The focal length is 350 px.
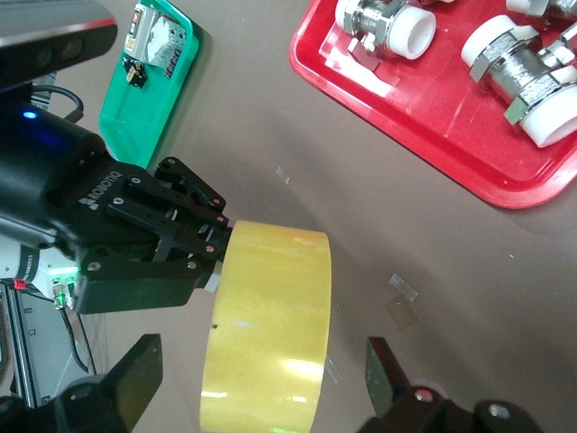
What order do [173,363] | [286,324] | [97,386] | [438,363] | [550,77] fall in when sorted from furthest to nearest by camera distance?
[173,363]
[438,363]
[550,77]
[286,324]
[97,386]

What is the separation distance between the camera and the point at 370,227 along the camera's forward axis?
14.66 inches

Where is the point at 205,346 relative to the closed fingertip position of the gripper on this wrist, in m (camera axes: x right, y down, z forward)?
(-0.125, 0.144, 0.386)

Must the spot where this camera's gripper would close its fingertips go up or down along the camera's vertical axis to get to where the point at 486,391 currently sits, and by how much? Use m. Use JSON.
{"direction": "down", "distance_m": 0.086}

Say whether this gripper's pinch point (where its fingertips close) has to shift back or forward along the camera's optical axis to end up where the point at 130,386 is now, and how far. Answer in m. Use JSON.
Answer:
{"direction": "back", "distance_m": 0.044}

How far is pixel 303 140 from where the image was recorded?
442 millimetres

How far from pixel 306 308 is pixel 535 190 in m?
0.210

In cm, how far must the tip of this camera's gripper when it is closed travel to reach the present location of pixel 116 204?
10.4

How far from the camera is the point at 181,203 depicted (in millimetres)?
211

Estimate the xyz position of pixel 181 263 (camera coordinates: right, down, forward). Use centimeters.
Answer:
(-5.6, 2.4, 17.9)

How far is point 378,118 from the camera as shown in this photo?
0.350m

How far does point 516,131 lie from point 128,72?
0.727 meters

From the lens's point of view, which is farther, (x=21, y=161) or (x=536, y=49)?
(x=536, y=49)

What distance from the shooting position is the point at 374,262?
1.203ft

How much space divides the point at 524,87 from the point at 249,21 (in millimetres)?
416

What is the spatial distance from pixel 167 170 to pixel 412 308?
0.256 meters

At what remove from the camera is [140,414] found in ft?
0.421

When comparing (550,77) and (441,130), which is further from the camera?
(441,130)

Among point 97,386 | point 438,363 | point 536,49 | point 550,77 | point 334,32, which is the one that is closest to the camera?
point 97,386

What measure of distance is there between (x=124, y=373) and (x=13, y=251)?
835 millimetres

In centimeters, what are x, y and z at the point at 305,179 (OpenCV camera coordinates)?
(1.8, -4.7, 43.5)

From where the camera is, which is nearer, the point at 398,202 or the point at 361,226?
the point at 398,202

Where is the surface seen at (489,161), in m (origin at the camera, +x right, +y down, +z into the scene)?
(0.169, -0.047, 0.294)

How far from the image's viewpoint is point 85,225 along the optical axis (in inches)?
6.51

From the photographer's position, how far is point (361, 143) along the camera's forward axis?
0.385m

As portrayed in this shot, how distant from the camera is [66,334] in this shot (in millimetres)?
869

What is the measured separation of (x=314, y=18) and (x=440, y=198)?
0.256 meters
